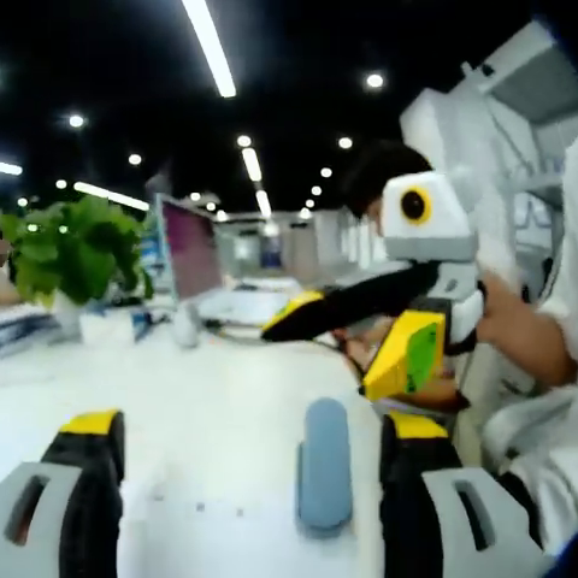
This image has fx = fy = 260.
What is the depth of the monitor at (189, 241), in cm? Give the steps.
Real span: about 22.8 cm
Opposite edges: (181, 203), (202, 294)
Span in the image = sqrt((202 - 181)^2 + (294 - 203)^2) = 93 px
Distance = focal length * real span / span in the image = 260 * 22.8 / 93 = 63.7 cm
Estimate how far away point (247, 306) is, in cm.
61.0
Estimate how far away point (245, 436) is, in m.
0.171
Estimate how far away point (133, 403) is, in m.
0.204
